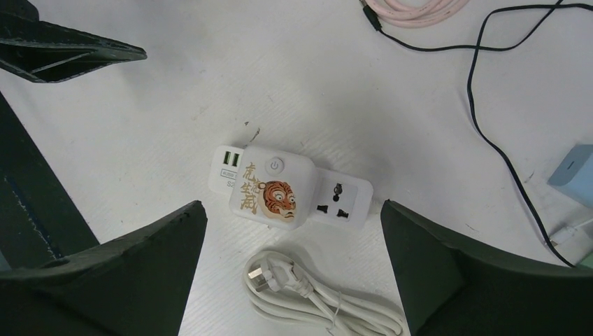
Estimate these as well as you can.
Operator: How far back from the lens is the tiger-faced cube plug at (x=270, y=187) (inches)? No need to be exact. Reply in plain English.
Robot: The distance between the lens and the tiger-faced cube plug at (x=270, y=187) is 8in.
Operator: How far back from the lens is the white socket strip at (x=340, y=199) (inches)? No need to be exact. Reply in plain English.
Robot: The distance between the lens and the white socket strip at (x=340, y=199) is 10in.
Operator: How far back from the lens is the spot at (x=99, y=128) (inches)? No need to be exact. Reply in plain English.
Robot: The distance between the lens and the spot at (x=99, y=128) is 13in.
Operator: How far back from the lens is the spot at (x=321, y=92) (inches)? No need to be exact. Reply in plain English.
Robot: The distance between the lens and the spot at (x=321, y=92) is 11in.
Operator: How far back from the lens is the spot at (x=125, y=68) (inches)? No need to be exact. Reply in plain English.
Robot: The distance between the lens and the spot at (x=125, y=68) is 13in.
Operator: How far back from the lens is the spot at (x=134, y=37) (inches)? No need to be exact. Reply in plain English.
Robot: The distance between the lens and the spot at (x=134, y=37) is 13in.
